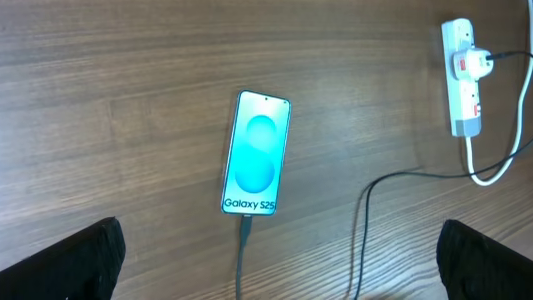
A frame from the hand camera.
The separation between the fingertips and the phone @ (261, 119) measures 30.2 cm.
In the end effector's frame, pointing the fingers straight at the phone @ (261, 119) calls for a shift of 2.9 cm left and 9.9 cm down.
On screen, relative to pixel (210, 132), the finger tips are lower.
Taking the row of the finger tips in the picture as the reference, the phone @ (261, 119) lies above it.
